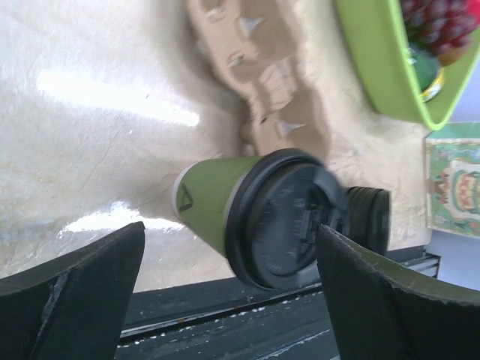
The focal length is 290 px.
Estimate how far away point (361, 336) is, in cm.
9.2
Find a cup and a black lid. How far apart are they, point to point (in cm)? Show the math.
Cup: pixel (259, 209), depth ≈ 15.7 cm
Black lid: pixel (294, 198), depth ≈ 17.1 cm
Gap in the image plane ≈ 2.2 cm
Depth gap = 17.1 - 15.7 = 1.4 cm
Distance = sqrt(gap in the image plane^2 + depth gap^2) = sqrt(2.2^2 + 1.4^2) = 2.6 cm
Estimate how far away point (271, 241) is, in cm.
16.5
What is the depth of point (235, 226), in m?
0.159
